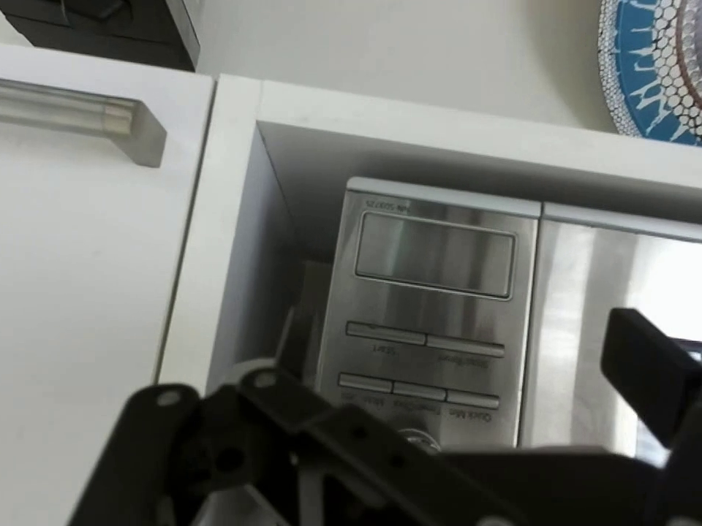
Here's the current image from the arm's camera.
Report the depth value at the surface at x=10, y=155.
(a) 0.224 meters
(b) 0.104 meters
(a) 0.224 meters
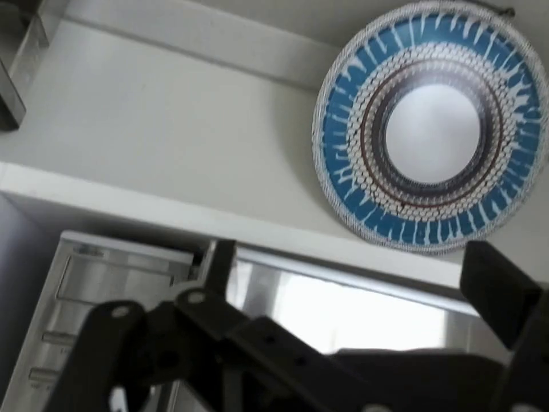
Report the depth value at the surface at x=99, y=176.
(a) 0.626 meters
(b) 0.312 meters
(a) 0.626 meters
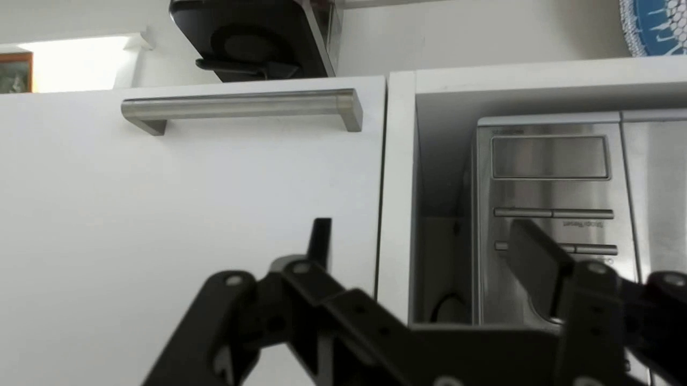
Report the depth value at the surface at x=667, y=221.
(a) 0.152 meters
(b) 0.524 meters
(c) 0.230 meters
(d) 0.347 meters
(c) 0.230 meters
